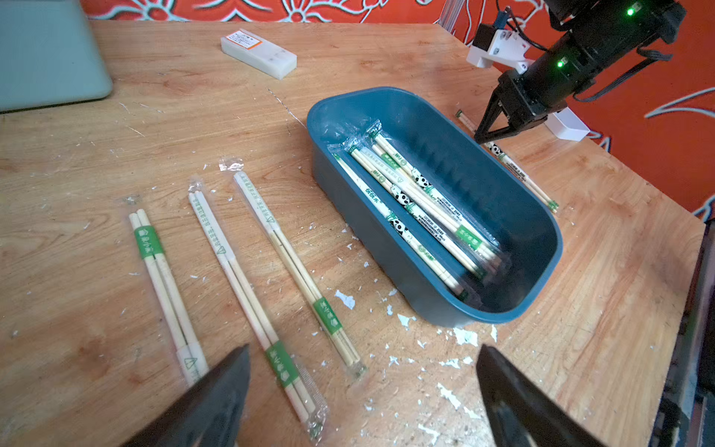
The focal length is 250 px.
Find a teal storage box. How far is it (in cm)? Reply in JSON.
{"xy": [386, 92], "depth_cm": 30.0}
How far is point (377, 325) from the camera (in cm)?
20.9
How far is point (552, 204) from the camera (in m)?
0.365
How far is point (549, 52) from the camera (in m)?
0.297
